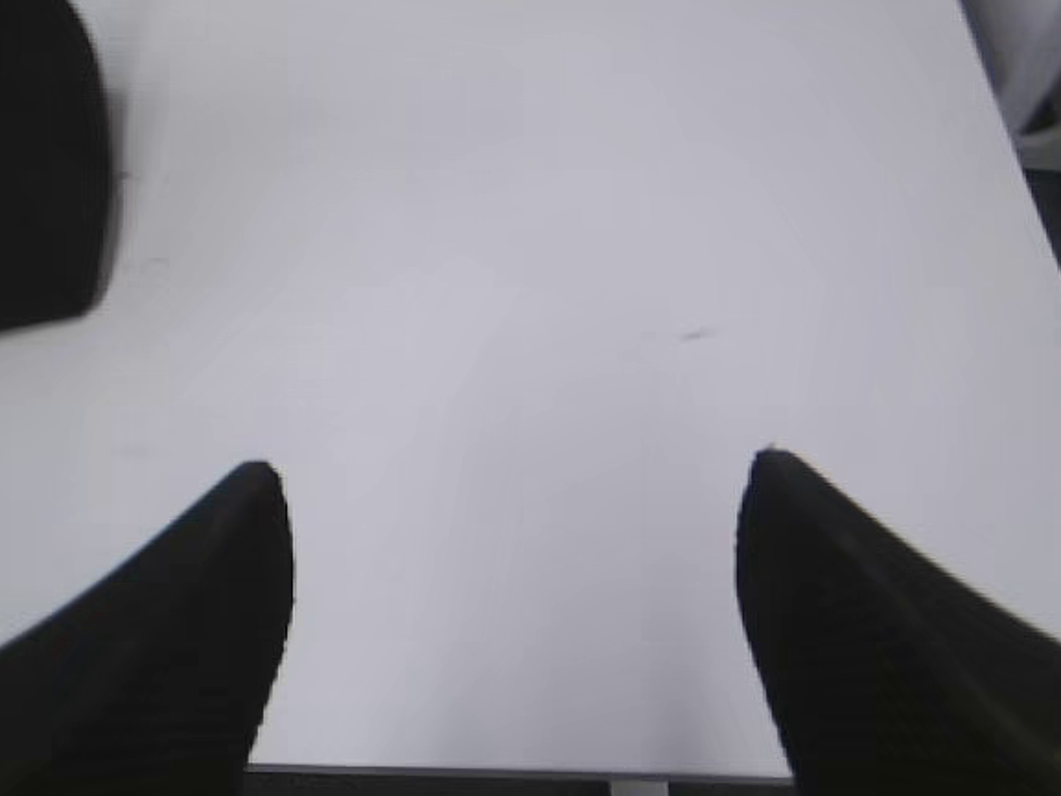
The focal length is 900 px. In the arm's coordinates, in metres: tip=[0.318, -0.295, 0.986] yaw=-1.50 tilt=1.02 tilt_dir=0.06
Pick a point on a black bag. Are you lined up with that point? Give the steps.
Black bag: at (8, 137)
Spot straight below the gripper: (506, 787)
Error right in the picture ≈ -0.179 m
Error up in the picture ≈ 0.204 m
Picture right, in the arm's axes = (cos(yaw), sin(yaw)) = (cos(-1.50), sin(-1.50)) = (0.071, -0.997)
Picture up, in the arm's axes = (-sin(yaw), cos(yaw)) = (0.997, 0.071)
Move = error right · picture right + error up · picture up = -0.179 · (0.071, -0.997) + 0.204 · (0.997, 0.071) = (0.191, 0.193) m
New position = tip + move = (0.318, -0.295) + (0.191, 0.193) = (0.509, -0.102) m
Length of the move = √(0.191² + 0.193²) = 0.272 m
Lined up (within 0.02 m)? 0.272 ≥ 0.02, so no
